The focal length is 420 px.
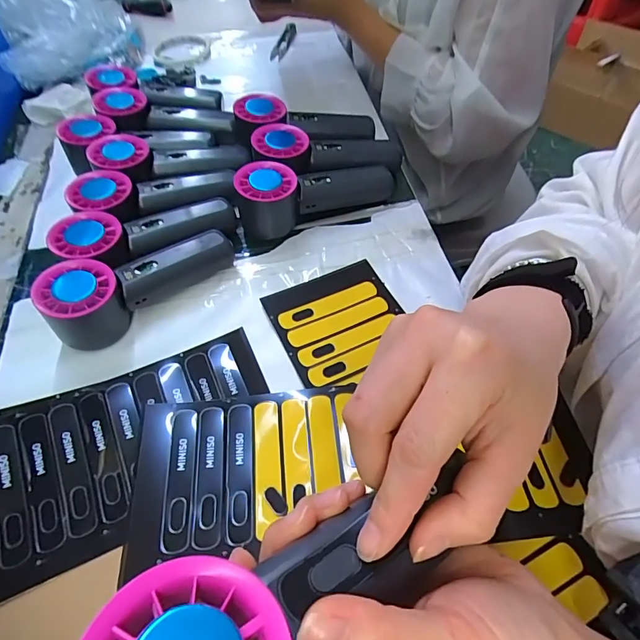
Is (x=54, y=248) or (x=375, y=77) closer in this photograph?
(x=54, y=248)

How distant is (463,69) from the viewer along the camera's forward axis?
1.507 feet

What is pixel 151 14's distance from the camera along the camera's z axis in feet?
2.370

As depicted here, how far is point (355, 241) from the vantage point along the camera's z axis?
408 mm

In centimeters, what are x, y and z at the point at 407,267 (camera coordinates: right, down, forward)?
(8.0, -4.8, 38.3)

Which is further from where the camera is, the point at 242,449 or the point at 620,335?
the point at 242,449

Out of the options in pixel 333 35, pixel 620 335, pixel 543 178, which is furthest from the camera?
pixel 543 178

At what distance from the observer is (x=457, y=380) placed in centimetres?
14.1

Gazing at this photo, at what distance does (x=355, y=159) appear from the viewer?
1.418 ft

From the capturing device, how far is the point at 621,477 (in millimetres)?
212

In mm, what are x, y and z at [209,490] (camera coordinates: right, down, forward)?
(-73, 113, 276)

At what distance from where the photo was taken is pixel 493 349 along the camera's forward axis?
14.4cm

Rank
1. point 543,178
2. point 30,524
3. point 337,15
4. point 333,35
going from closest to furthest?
point 30,524
point 337,15
point 333,35
point 543,178

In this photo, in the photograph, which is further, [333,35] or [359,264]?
[333,35]

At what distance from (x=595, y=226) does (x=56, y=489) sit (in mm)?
386

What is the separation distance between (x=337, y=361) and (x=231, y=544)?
0.145m

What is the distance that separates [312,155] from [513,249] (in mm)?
235

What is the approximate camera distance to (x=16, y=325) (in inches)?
14.09

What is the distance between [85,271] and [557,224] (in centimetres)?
33.9

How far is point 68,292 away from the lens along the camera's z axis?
31.3 centimetres

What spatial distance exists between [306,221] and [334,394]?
19.2 centimetres

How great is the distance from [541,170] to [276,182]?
157.9cm

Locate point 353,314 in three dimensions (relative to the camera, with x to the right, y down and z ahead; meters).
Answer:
(0.029, -0.005, 0.358)
